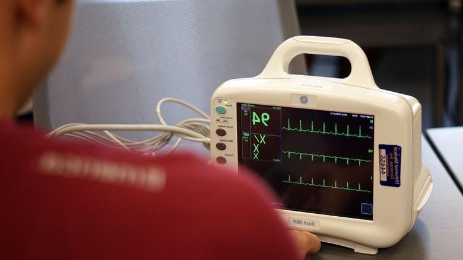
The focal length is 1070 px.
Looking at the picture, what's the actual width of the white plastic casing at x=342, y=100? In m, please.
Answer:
Approximately 0.263 meters.
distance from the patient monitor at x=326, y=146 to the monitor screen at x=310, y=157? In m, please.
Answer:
Approximately 0.028 meters.
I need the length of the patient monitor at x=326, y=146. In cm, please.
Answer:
Approximately 28.1 centimeters.
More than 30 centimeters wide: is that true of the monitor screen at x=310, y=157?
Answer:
No.
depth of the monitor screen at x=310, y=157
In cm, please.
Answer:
Approximately 133.7 centimeters.
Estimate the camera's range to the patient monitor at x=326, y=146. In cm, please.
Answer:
Approximately 132.2 centimeters.
